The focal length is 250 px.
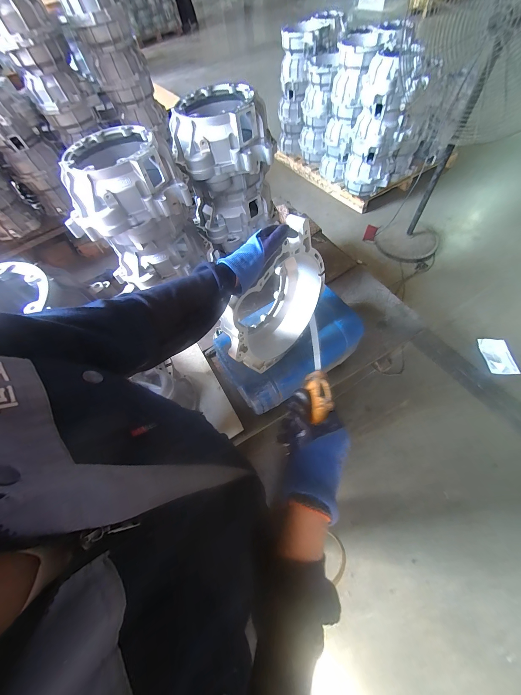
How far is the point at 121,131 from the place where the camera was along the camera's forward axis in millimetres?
722

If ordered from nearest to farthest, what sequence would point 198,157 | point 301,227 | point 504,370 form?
1. point 301,227
2. point 198,157
3. point 504,370

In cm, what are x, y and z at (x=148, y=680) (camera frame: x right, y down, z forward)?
(-5.7, 17.1, 12.6)

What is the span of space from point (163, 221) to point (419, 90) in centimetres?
167.0

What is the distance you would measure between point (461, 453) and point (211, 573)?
1.426 m

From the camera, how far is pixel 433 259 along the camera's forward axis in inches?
67.31

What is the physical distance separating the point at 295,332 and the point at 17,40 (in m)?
2.081

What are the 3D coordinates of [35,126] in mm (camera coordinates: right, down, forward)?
(-1421, -1396, 1558)

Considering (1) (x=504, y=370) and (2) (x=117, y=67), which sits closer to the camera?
(1) (x=504, y=370)

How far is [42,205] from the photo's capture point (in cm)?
181.3

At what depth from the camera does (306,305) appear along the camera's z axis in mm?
747

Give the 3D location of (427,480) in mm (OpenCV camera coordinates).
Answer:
(756, 602, 1116)

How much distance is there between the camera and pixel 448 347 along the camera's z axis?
4.762 ft

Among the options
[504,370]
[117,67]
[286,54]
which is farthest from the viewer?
[286,54]

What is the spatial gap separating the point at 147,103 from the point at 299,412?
2.343 m

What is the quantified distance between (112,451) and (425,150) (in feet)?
9.024

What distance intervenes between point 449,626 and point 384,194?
2635mm

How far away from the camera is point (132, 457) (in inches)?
7.71

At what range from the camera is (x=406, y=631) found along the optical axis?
0.937 m

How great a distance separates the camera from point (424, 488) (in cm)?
110.4

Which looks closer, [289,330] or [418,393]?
[289,330]

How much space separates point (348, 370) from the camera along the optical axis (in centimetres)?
97.6

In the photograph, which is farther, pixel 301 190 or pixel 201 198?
pixel 301 190
